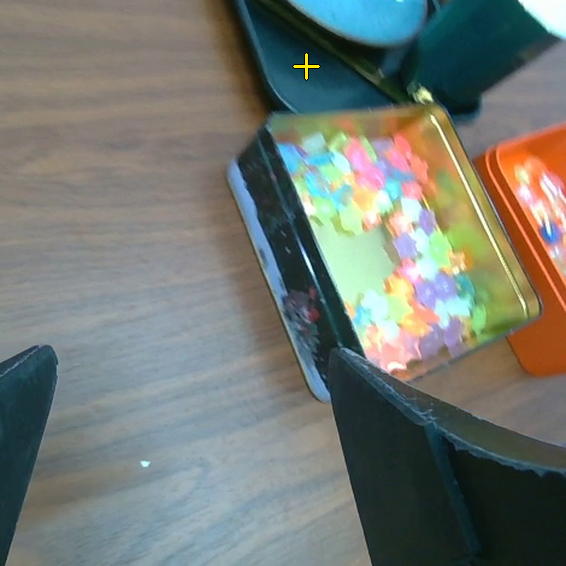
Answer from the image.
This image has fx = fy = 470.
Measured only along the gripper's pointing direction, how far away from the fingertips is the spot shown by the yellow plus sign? 0.303 meters
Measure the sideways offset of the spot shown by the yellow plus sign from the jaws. Right: 0.083 meters
